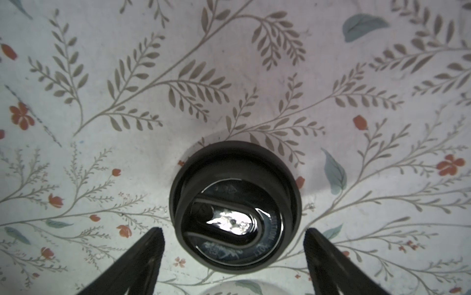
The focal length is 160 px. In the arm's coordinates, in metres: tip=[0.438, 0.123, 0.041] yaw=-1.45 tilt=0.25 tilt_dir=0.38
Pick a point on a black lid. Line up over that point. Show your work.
Black lid: pixel (235, 204)
Where the gripper would land: (235, 224)
Gap right in the image ≈ 0.001 m
Gap up in the image ≈ 0.015 m
Image right, in the arm's axes = (cos(yaw), sin(yaw)) = (cos(-1.45), sin(-1.45)) = (0.121, -0.993)
Image up, in the arm's axes = (-sin(yaw), cos(yaw)) = (0.993, 0.121)
Move = gap right * image right + gap up * image up = 0.001 * (0.121, -0.993) + 0.015 * (0.993, 0.121) = (0.015, 0.001) m
Goal = tip + move = (0.438, 0.123) + (0.015, 0.001) = (0.453, 0.124) m
Distance to move = sqrt(0.015^2 + 0.001^2) = 0.015 m
Lined up to begin with (within 0.02 m)? 0.015 < 0.02, so yes
